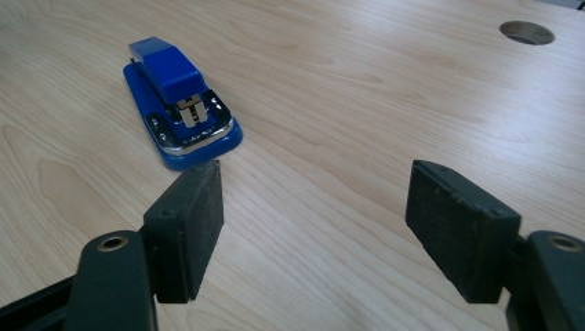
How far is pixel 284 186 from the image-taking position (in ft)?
0.63

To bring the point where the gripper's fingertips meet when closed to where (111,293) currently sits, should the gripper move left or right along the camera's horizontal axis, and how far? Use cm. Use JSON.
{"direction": "left", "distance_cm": 4.1}

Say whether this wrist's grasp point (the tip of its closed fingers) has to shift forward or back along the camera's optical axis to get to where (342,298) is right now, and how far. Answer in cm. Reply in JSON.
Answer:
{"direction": "forward", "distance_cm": 3.6}

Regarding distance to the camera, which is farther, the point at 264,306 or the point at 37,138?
the point at 37,138

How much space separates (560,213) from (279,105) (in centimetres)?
19.6

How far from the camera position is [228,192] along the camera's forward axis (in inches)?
7.49

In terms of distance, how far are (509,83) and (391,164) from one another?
14.7cm

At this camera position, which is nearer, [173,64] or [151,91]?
[173,64]

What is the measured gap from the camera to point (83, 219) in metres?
0.18

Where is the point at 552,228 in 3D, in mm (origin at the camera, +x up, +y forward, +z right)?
(-36, 170, 149)

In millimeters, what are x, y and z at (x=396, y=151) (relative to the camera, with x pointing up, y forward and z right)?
(10, 208, 73)

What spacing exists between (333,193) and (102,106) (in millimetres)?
200

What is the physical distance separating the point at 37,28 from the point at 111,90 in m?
0.17

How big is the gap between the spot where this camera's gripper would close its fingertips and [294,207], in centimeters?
7.2

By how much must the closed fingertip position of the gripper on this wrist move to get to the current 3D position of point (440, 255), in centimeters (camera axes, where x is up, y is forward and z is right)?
(-1.9, -2.9, 3.3)

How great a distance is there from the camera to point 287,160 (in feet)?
0.67

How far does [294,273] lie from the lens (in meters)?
0.16

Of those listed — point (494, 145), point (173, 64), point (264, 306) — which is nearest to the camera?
point (264, 306)

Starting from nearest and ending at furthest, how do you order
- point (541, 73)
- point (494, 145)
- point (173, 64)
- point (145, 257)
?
point (145, 257) < point (173, 64) < point (494, 145) < point (541, 73)

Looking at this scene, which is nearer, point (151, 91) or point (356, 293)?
point (356, 293)

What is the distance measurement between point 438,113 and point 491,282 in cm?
18.7

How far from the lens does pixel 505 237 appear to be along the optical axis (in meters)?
0.07

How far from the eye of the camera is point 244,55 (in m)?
0.29

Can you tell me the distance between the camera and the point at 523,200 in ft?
0.59

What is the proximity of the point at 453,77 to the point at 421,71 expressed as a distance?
0.088 ft

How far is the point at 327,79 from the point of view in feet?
0.85

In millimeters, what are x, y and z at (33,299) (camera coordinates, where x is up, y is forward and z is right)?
(-26, 58, -50)
